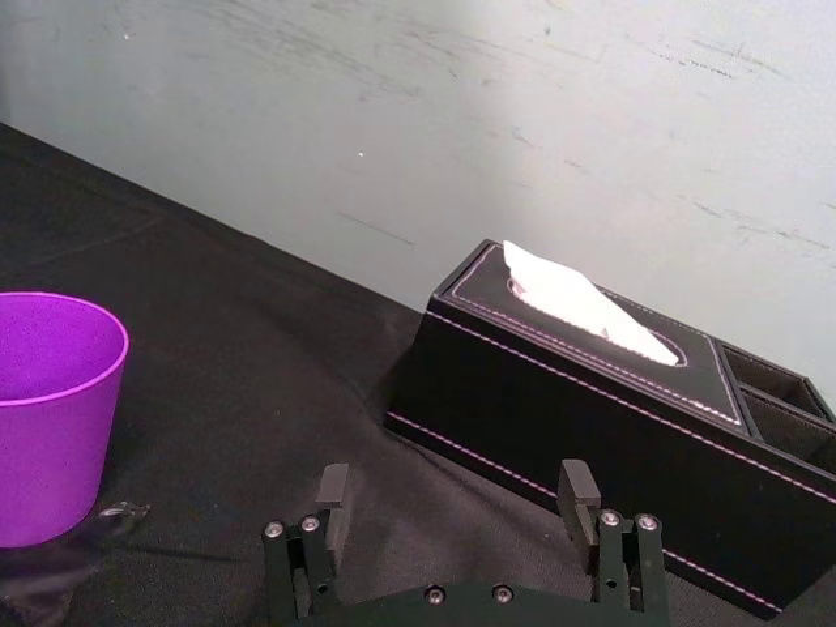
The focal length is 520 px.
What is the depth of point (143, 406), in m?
0.268
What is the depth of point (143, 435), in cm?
25.3
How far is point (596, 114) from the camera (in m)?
0.569
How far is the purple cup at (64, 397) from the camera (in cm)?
20.4
